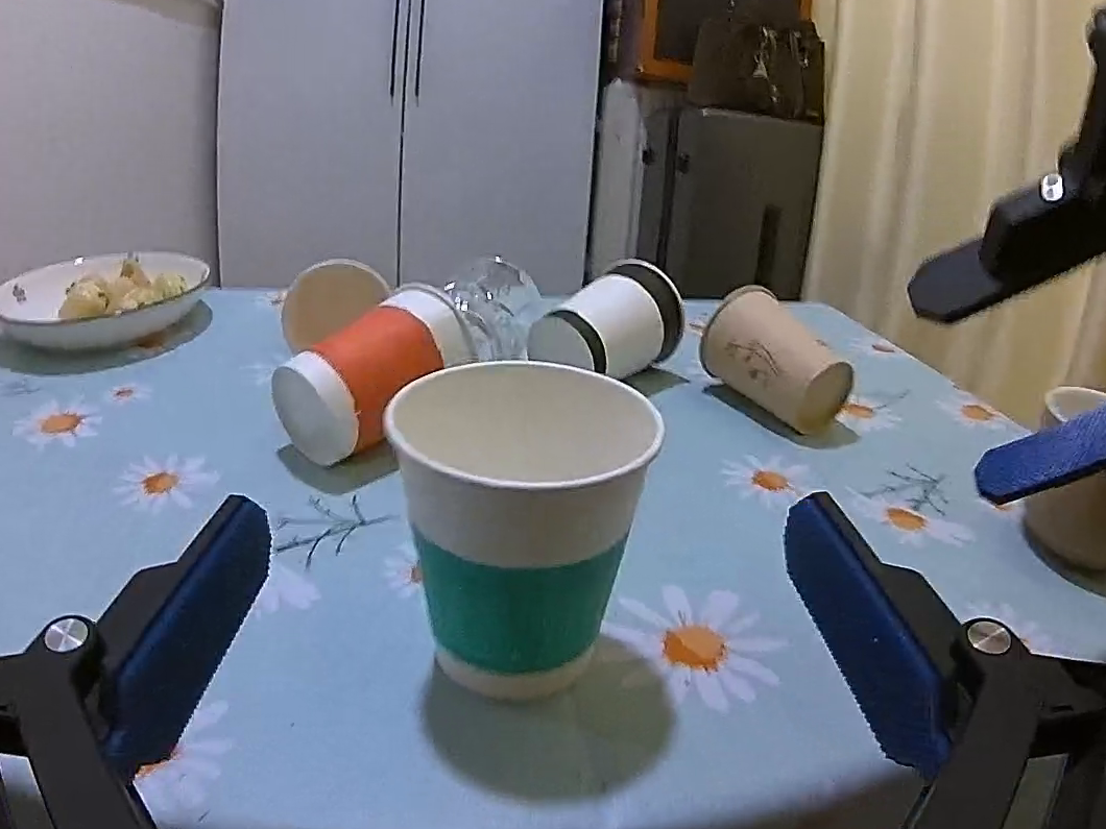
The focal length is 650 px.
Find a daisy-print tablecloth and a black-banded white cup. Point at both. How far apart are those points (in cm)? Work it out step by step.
Daisy-print tablecloth: pixel (5, 491), depth ≈ 23.0 cm
Black-banded white cup: pixel (612, 324), depth ≈ 39.2 cm
Gap across the image ≈ 31.8 cm
Depth gap = 39.2 - 23.0 = 16.2 cm
Total distance = sqrt(gap across the image^2 + depth gap^2) = sqrt(31.8^2 + 16.2^2) = 35.7 cm
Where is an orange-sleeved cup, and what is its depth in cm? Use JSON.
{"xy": [361, 381], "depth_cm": 29.2}
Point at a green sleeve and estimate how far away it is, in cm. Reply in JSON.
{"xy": [522, 613], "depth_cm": 15.8}
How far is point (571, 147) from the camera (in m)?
1.657
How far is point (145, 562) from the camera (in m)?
0.213
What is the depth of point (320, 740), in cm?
15.3
